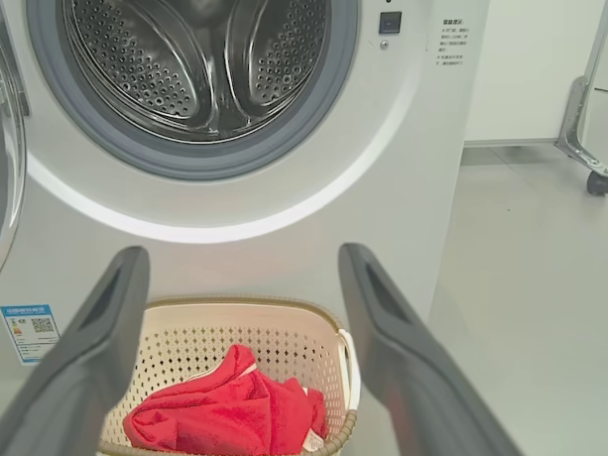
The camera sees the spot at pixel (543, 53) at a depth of 1126 millimeters.
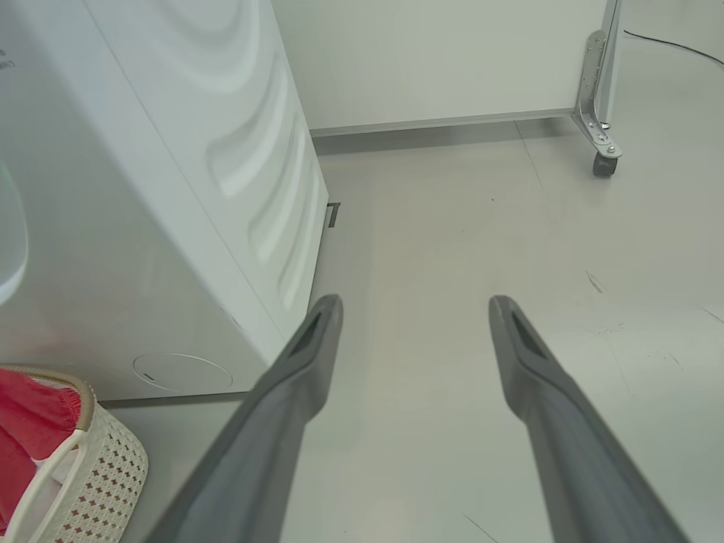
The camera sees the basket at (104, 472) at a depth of 378 millimeters.
